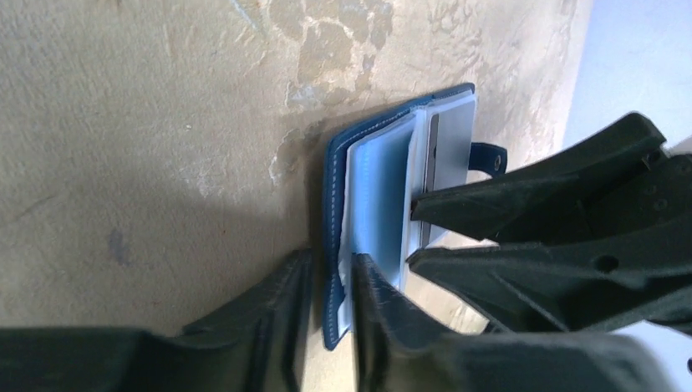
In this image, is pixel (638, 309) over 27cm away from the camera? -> No.
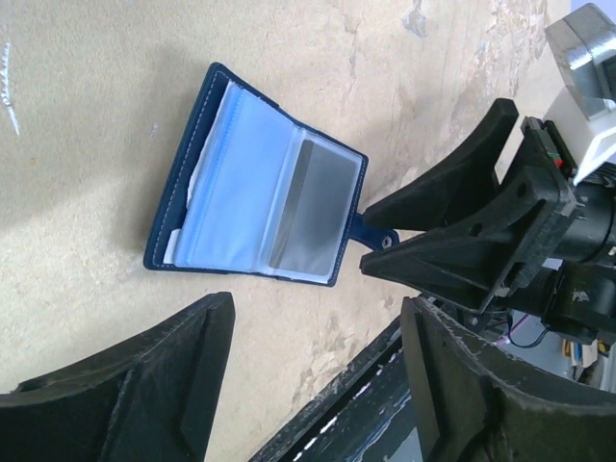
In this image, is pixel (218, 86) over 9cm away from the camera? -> Yes.
